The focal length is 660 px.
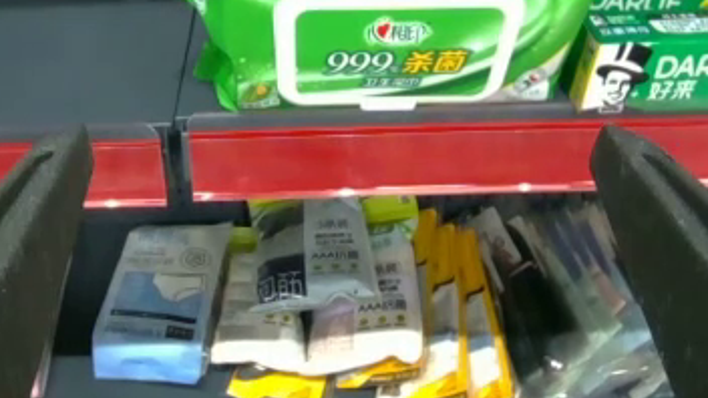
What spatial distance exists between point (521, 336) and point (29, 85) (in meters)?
0.619

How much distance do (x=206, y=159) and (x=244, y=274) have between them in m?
0.405

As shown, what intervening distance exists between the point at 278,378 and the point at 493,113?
0.462m

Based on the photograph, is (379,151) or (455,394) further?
(455,394)

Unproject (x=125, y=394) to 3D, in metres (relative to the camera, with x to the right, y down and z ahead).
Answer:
(-0.248, 0.213, 0.697)

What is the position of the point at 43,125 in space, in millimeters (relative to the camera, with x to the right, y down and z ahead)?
(-180, -42, 363)

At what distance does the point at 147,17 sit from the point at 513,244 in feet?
1.893

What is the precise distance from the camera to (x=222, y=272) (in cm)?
75.5

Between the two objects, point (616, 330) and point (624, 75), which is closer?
point (624, 75)

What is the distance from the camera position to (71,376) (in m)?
0.712

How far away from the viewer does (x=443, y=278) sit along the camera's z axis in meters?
0.808

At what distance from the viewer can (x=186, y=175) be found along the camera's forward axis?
1.233 ft

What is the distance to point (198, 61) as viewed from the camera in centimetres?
38.5

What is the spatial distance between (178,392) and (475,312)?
352 mm

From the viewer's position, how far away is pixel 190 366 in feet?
2.332

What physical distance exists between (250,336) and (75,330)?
208 mm

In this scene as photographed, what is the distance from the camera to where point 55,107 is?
1.236 feet

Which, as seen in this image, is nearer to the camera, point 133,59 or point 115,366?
point 133,59

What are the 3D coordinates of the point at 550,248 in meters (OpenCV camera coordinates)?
(0.246, 0.062, 0.870)

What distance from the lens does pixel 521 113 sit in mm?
393

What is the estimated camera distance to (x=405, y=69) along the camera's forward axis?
35.0 cm
